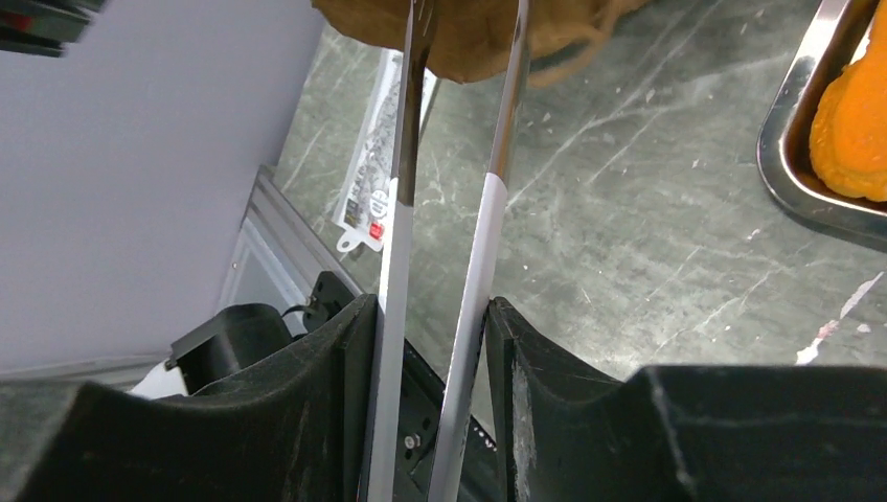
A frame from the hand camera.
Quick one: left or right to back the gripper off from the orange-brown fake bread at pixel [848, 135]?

left

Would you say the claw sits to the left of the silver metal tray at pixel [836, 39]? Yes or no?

yes

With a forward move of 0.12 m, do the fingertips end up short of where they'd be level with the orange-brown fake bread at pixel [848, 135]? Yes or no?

no

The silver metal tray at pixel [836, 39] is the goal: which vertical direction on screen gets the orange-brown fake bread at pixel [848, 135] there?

up

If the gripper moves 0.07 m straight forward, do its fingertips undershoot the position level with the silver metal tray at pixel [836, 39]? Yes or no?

yes

